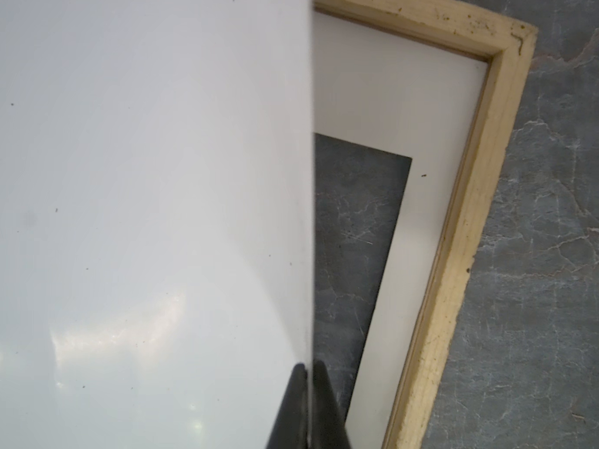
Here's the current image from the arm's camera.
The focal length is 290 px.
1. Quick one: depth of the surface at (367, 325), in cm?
About 17.2 cm
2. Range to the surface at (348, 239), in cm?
About 16.3 cm
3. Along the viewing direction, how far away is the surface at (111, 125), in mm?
About 135 mm
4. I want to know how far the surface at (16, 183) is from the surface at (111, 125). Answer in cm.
About 5.2 cm
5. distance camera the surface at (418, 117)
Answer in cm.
About 15.3 cm
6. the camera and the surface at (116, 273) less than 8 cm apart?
No
